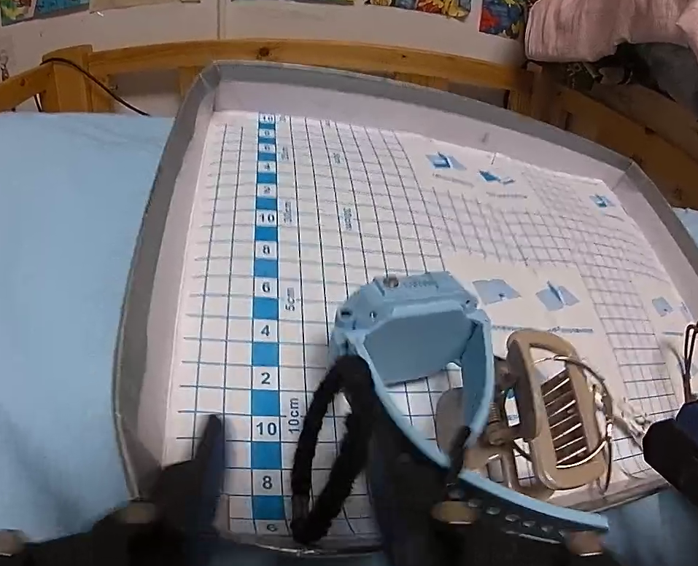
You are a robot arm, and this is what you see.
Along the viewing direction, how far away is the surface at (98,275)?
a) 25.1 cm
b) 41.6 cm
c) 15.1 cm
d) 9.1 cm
c) 15.1 cm
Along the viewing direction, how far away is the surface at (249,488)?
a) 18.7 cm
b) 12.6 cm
b) 12.6 cm
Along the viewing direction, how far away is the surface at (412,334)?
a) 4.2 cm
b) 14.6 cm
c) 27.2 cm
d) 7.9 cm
b) 14.6 cm
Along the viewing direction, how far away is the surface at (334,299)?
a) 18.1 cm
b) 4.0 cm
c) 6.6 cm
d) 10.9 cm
a) 18.1 cm
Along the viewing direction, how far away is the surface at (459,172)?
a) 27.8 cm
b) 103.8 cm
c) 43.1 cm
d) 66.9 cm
a) 27.8 cm
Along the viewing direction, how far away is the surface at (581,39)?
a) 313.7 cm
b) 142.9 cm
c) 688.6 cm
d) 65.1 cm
d) 65.1 cm
